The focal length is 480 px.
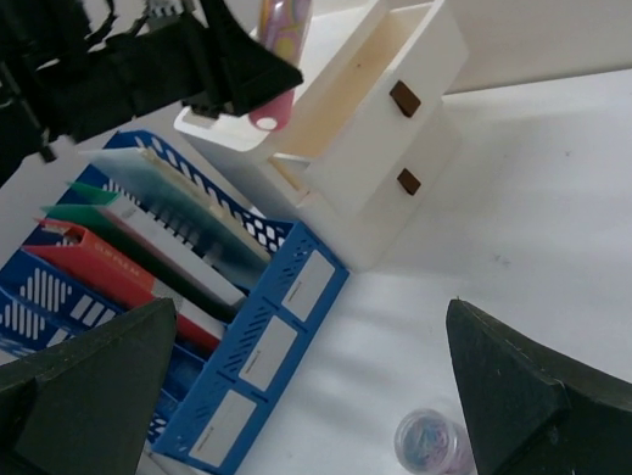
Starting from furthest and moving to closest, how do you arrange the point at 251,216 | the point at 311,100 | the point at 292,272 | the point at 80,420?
the point at 251,216 → the point at 292,272 → the point at 311,100 → the point at 80,420

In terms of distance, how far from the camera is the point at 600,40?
1.981 ft

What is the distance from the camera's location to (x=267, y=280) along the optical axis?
593mm

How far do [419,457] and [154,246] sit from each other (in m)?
0.335

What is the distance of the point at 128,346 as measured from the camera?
0.115 metres

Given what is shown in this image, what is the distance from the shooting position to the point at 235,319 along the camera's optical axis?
56.9cm

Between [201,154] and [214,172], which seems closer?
[201,154]

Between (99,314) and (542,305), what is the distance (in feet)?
1.936

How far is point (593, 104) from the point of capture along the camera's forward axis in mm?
608

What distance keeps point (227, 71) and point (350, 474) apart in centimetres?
41.7

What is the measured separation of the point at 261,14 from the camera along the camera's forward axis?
42.9cm

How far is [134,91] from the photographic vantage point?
0.360 meters

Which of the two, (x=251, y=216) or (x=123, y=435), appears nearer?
(x=123, y=435)

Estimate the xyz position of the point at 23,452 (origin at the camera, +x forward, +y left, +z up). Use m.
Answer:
(0.076, 0.047, -0.035)

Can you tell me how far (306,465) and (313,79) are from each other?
1.452 ft

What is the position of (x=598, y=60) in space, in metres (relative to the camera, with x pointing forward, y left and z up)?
(0.627, -0.377, 0.236)

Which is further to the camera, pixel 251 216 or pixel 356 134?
pixel 251 216

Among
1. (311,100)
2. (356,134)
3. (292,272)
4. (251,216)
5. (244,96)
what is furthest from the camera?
(251,216)

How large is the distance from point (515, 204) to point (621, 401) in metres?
0.559

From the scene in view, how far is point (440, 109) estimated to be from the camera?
67.9cm

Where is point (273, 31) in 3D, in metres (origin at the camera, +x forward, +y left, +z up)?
(0.427, 0.038, 0.183)

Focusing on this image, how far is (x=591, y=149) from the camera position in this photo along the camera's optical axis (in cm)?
56.9

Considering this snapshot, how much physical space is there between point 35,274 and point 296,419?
397 mm
